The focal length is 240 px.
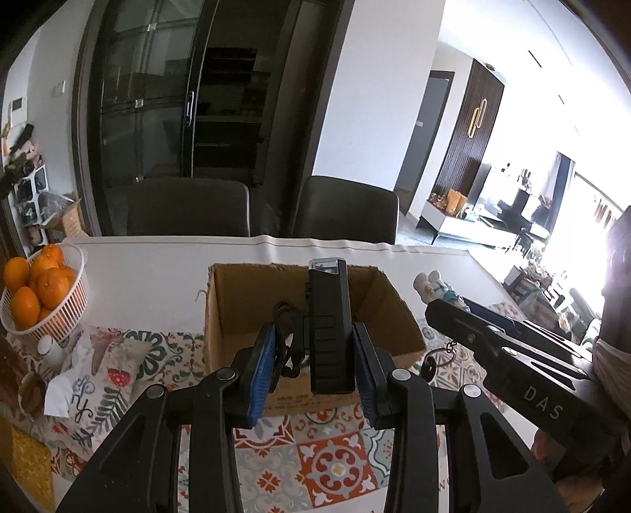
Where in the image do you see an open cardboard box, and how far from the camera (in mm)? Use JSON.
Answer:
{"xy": [378, 311], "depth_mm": 346}

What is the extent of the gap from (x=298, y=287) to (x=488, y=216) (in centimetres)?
374.4

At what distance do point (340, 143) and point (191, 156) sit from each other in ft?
2.905

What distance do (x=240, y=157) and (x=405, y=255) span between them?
9.440 ft

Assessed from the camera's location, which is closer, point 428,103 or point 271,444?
point 271,444

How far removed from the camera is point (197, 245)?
0.543 m

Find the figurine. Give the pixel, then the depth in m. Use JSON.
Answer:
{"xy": [432, 285], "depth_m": 0.146}

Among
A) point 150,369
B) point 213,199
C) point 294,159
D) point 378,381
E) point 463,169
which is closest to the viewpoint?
point 378,381

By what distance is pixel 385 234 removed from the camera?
87.9cm

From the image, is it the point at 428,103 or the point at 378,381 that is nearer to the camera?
the point at 378,381

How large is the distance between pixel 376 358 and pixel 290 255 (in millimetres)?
506

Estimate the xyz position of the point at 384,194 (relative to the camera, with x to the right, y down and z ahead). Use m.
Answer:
(0.264, -0.275, 0.844)

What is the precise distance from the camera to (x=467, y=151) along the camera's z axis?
2.238 metres

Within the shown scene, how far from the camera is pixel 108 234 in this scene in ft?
4.369

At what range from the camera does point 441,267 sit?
0.704 meters

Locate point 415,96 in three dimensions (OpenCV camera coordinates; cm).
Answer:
(64.4, -107.4, 113.9)

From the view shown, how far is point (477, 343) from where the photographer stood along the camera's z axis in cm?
9.6

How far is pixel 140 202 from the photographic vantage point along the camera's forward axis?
21.00 inches

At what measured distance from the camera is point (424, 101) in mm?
2724
